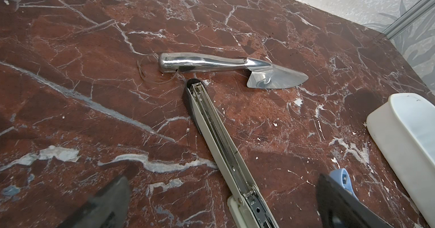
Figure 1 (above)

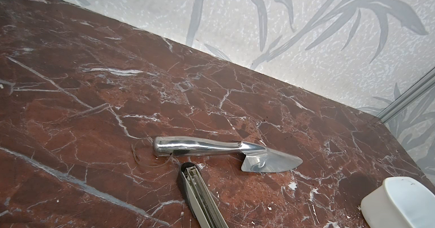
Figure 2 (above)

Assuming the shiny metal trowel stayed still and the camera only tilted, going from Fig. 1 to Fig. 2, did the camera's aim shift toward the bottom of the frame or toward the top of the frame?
toward the top of the frame
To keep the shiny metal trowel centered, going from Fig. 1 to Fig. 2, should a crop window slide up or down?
down
